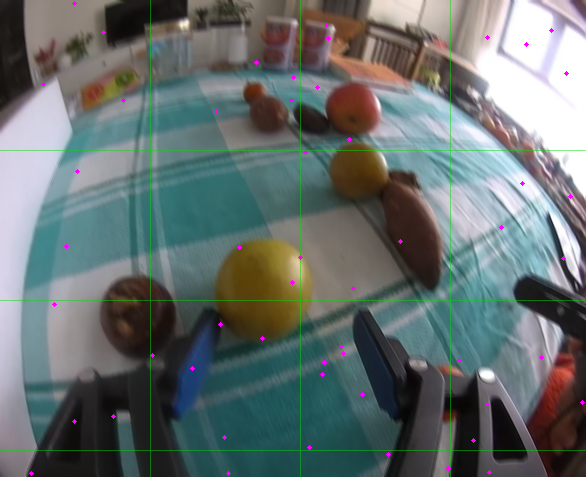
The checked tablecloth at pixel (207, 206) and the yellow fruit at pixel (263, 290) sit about 10.6 centimeters from each other.
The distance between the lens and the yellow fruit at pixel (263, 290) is 10.7 centimeters.
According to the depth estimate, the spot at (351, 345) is 13.5 centimeters from the camera.
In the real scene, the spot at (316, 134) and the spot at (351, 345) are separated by 23.2 centimeters, point to point.
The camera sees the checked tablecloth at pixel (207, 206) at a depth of 18.6 centimeters.
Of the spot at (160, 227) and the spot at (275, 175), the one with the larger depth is the spot at (275, 175).
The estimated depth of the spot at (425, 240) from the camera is 16.1 centimeters.
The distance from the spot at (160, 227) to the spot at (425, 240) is 19.1 centimeters.
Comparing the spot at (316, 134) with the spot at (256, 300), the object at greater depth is the spot at (316, 134).
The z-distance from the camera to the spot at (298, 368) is 12.4 centimeters.
